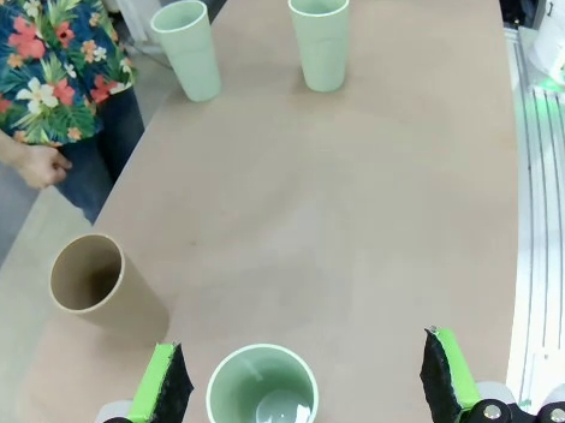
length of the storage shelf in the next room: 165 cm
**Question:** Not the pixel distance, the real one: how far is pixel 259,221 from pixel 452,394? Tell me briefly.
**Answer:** It's about 49.5 cm.

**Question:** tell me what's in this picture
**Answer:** a gripper with bright green and black fingers is over a tan-brown table with several cups on it, and someone in a floral shirt stands beside it.

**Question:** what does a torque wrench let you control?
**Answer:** how tightly a bolt or nut is turned

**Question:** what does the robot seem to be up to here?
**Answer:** probably picking up or moving cups

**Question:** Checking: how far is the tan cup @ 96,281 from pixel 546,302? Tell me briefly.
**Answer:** It's about 66.2 cm.

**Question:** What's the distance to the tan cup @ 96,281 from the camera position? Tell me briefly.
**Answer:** Approximately 46.1 cm.

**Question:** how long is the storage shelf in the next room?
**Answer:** 165 cm

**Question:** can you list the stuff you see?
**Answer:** cups, a table, gripper fingers, a person in a floral shirt

